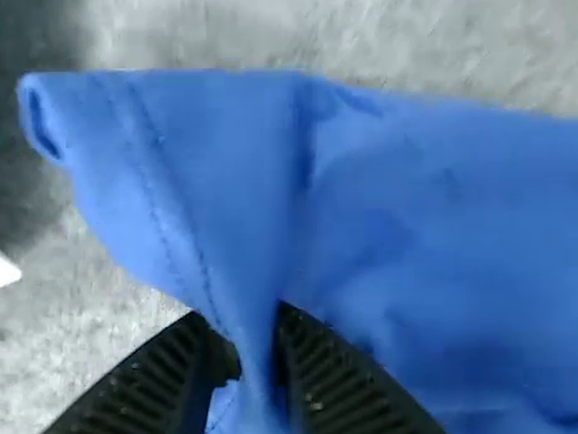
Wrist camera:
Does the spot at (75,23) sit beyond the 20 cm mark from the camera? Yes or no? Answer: No.
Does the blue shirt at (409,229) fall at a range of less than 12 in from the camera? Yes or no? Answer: Yes.
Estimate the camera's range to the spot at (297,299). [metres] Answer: 0.150 m.
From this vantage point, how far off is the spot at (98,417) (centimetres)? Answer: 8.9 cm.
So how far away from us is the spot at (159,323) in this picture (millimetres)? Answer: 171 mm.
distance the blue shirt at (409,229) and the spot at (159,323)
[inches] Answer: 3.1 in.
